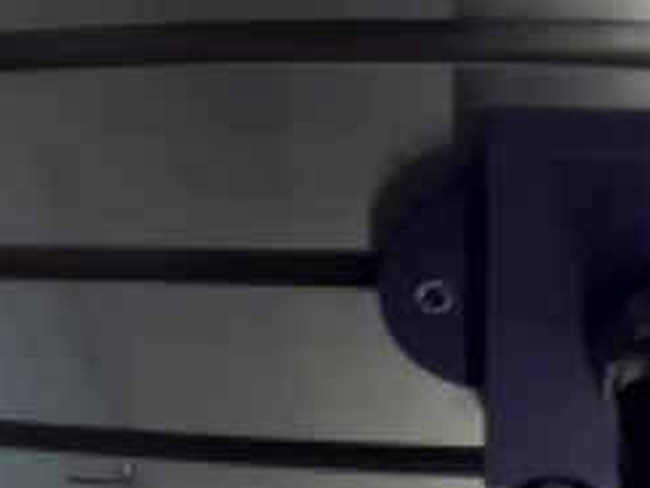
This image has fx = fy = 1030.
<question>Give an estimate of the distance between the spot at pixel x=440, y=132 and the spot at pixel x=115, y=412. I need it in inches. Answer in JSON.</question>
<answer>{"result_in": 4}</answer>
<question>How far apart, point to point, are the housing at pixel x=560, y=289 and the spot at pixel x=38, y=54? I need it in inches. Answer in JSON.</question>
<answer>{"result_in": 5}</answer>
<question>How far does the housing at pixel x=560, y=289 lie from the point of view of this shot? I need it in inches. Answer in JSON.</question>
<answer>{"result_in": 7}</answer>
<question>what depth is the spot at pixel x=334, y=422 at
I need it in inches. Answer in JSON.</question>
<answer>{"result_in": 9}</answer>
